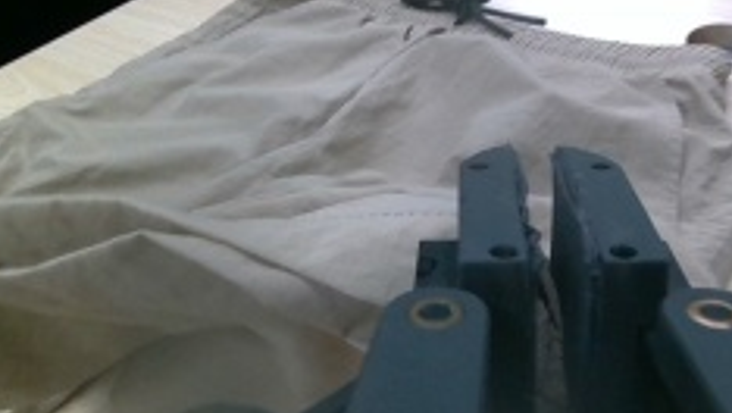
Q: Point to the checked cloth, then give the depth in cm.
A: No checked cloth in this image.
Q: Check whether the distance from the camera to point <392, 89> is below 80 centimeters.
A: Yes.
